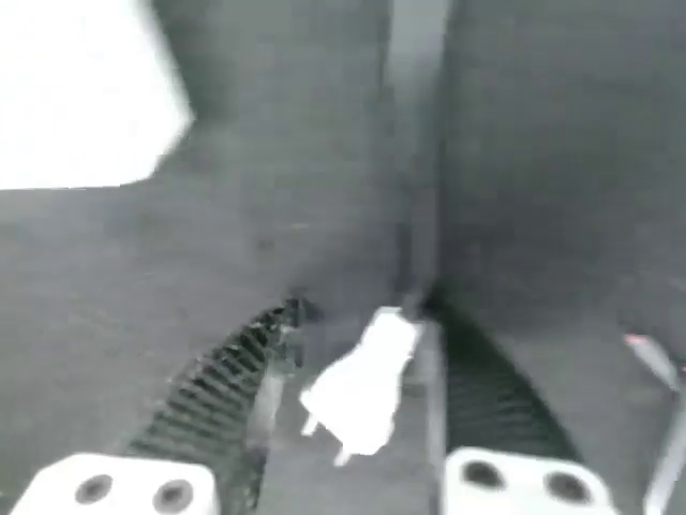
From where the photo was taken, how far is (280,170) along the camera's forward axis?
8.9 centimetres

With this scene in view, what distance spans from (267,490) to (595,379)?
0.463 ft

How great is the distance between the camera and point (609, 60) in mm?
69

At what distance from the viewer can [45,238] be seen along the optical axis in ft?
0.361

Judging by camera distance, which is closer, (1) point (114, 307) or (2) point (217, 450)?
(2) point (217, 450)

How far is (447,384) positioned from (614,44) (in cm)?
6.4

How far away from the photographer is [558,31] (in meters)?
0.068

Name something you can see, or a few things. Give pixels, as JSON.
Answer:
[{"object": "small white two-prong plug", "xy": [360, 399]}]

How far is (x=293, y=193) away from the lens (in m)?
0.093

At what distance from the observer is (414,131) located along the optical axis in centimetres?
8.1

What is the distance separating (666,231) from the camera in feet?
0.290

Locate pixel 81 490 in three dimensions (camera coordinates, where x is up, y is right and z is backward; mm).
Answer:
(-37, -40, -76)

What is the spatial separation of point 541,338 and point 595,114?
0.057 metres

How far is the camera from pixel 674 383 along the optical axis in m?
0.114

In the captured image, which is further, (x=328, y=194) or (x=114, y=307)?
(x=114, y=307)

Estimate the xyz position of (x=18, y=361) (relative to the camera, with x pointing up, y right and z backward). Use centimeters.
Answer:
(-3.5, -10.1, -15.5)
